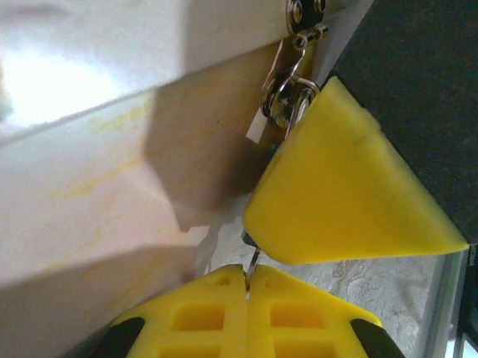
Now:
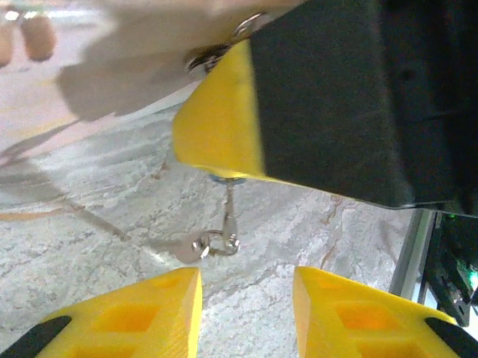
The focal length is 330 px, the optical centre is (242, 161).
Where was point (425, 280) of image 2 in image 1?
[461, 331]
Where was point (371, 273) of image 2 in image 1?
hidden
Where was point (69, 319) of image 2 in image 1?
on the gripper
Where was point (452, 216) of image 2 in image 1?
out of view
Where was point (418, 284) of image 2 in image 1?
[451, 340]
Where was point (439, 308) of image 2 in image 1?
out of view
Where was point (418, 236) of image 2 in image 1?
[446, 282]
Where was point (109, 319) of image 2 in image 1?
on the gripper
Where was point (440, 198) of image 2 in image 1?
moved
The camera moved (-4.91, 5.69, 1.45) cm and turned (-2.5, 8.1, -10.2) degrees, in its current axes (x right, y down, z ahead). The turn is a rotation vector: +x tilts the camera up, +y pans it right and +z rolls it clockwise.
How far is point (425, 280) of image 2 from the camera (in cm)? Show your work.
In image 1: (461, 331)
Lens distortion: small
Without the rotation = (461, 331) rotated by (2.5, -8.1, 10.2) degrees = (367, 331)
Shift in x = 367 - 425 = -58 px
Pixels from centre = 367 - 242 = 125 px
Depth = (focal length * move right - pixels from centre * move ahead) / shift = (330 * (-4.91) - 125 * 1.45) / (-58) = (-1620.3 - 181.25) / (-58) = -1801.55 / (-58) = 31.1 cm
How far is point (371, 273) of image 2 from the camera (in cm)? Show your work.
In image 1: hidden, so can't triangulate
Estimated depth ≈ 24.9 cm
